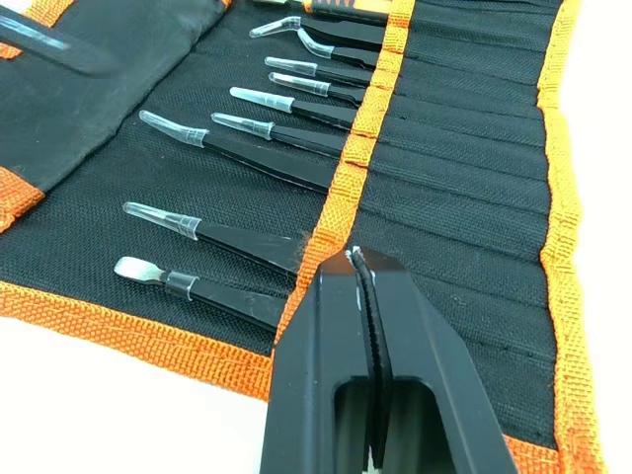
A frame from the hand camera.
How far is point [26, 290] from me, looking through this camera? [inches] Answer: 4.1 inches
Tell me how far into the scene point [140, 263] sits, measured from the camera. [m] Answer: 0.110 meters
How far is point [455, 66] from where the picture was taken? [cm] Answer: 15.9 centimeters
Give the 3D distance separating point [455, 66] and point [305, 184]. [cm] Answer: 8.7 centimeters
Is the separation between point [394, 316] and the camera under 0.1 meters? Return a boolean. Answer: true
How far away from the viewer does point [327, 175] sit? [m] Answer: 0.128 meters
